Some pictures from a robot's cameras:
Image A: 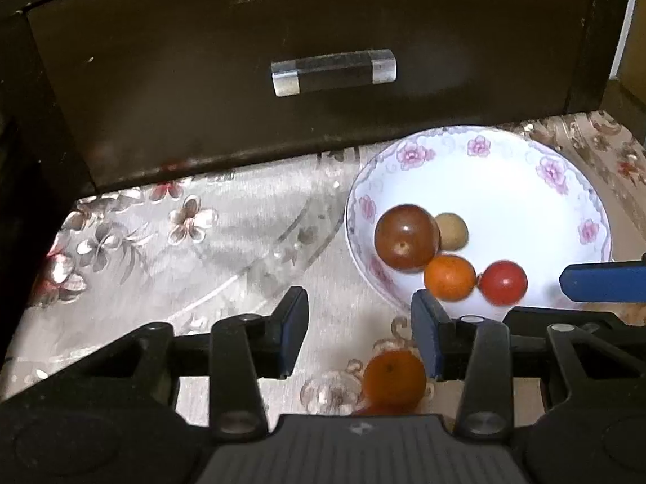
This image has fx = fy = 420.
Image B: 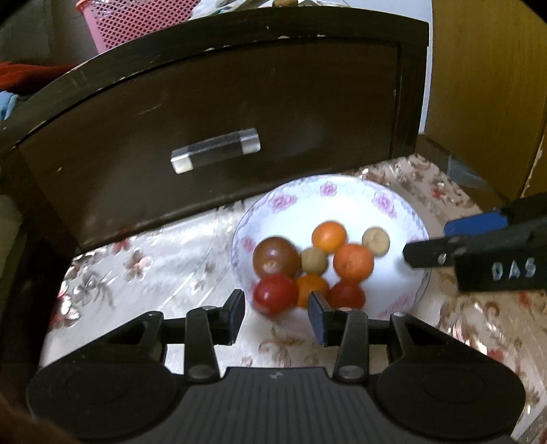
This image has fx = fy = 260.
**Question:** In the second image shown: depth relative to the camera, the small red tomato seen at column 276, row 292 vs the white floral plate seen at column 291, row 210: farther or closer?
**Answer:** Closer.

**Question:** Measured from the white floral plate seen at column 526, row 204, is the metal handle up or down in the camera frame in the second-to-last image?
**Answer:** Up.

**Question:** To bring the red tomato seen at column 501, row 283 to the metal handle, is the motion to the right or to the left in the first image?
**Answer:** Left.

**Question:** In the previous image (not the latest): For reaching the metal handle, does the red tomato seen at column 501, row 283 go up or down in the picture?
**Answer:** Up.

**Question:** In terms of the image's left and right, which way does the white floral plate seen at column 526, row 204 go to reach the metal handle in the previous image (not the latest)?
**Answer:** Left.

